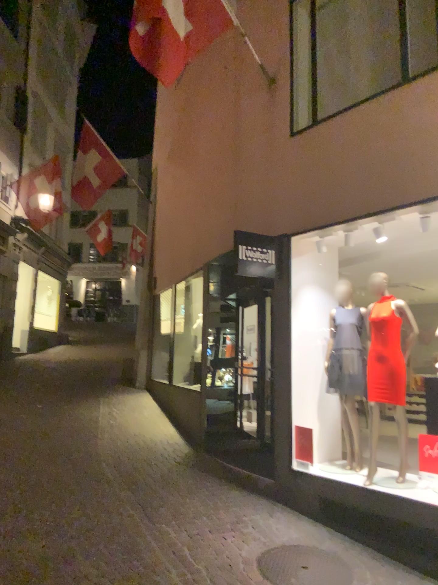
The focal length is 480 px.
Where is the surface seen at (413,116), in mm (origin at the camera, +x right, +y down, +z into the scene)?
(1650, -1434, 4105)

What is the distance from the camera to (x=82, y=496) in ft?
14.7

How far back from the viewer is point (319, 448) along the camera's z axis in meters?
4.90

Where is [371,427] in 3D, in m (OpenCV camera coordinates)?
(1.39, 1.27, 4.38)

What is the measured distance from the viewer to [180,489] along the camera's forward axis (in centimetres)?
487

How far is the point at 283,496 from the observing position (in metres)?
4.80

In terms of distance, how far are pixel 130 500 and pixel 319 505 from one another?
5.71 feet

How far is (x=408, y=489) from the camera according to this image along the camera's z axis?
12.9 feet

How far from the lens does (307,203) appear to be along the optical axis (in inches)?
196

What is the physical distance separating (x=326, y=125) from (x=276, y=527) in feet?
12.5

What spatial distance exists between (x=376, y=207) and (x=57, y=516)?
3796mm

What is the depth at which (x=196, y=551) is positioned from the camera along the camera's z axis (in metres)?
3.69

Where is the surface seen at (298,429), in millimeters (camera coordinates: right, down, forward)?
(809, 1435, 4855)

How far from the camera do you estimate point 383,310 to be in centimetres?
447

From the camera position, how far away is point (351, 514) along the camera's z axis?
4188 millimetres

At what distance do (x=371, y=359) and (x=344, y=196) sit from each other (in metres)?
1.54
